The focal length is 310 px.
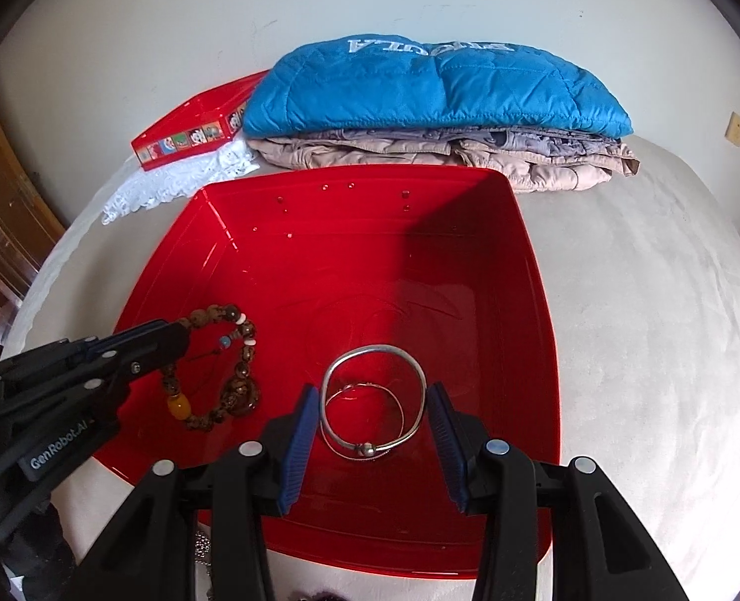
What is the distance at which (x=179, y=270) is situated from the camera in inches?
8.37

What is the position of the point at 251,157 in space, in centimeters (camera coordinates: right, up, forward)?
(-16.5, 20.0, 36.8)

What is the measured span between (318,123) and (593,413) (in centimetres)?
37.0

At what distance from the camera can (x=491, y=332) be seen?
193 millimetres

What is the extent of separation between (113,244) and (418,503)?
49.8cm

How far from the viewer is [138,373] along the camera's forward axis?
102 millimetres

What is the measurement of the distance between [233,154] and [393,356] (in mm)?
344

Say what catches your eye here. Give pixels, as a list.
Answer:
- wooden bead bracelet (214, 366)
- thin wire ring (368, 411)

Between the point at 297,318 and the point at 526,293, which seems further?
the point at 297,318

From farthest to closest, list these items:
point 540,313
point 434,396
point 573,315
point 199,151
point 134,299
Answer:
point 199,151 > point 573,315 > point 134,299 > point 540,313 > point 434,396

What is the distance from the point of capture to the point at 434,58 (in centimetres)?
26.2

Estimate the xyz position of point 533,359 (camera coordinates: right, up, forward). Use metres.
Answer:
(0.078, -0.028, 0.130)

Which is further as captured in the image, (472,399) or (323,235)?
(323,235)

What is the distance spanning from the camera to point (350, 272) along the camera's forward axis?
23.9 centimetres

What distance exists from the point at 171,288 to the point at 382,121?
260 mm

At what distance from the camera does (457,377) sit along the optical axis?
180 millimetres

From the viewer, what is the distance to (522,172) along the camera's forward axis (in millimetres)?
263

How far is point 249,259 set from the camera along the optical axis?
0.26m
